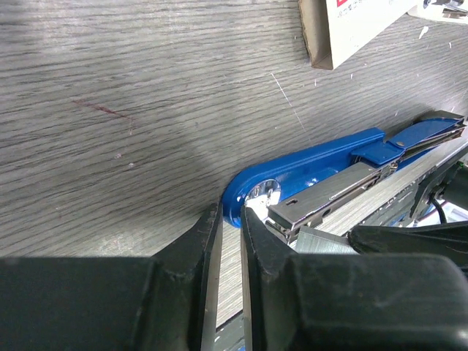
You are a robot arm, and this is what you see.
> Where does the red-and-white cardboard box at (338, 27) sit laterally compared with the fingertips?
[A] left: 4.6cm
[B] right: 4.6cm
B
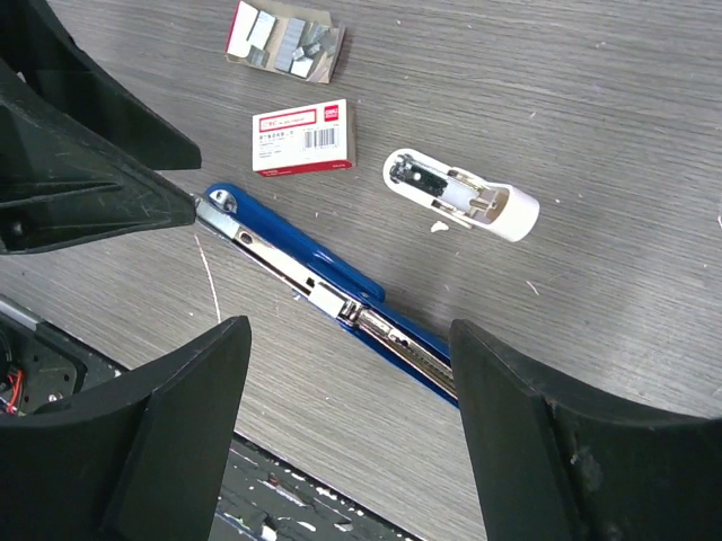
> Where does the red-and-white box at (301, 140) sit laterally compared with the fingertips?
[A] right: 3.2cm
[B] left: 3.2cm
B
